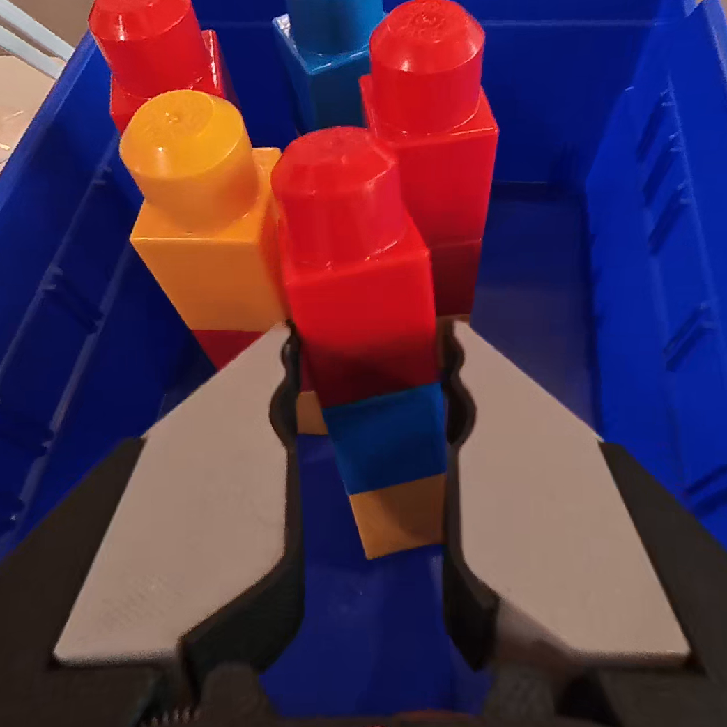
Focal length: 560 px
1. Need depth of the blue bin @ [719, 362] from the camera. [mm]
147 mm
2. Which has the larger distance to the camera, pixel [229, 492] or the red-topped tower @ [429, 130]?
the red-topped tower @ [429, 130]
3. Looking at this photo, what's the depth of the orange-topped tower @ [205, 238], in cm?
13.1 cm
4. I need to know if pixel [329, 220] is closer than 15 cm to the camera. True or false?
true
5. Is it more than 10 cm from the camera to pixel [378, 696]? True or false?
true
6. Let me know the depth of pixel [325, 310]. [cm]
12.3 cm
